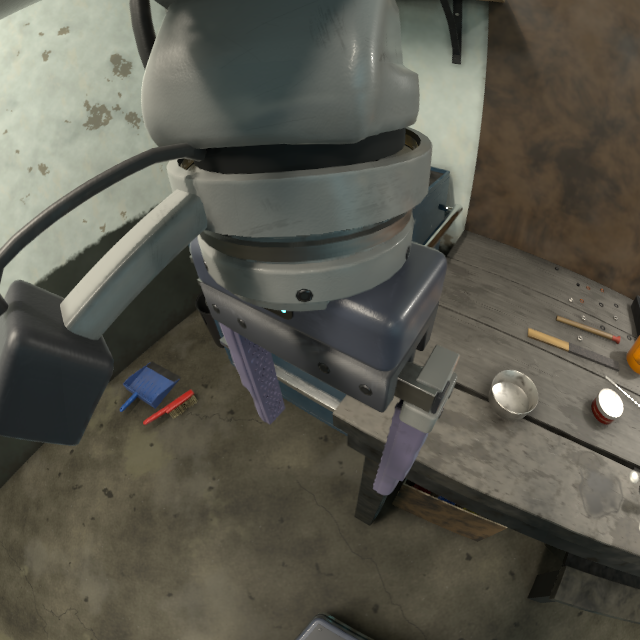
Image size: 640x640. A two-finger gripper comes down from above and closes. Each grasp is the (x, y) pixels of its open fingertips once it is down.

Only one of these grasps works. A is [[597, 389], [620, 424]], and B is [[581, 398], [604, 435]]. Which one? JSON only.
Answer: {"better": "A", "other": "slips"}

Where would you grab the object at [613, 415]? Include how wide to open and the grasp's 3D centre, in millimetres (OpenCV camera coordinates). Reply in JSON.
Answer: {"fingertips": [[591, 394], [617, 425]], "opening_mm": 84, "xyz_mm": [525, 166, 437]}

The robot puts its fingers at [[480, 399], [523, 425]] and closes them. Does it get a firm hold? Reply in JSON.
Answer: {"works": true}

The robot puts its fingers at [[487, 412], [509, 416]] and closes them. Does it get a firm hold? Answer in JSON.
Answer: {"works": false, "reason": "finger_hits_object"}

